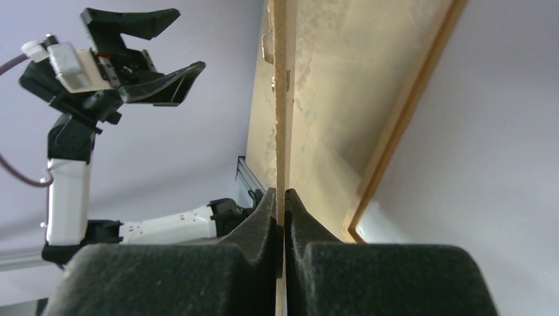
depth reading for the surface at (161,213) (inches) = 37
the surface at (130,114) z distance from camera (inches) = 31
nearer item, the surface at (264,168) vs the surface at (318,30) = surface at (318,30)
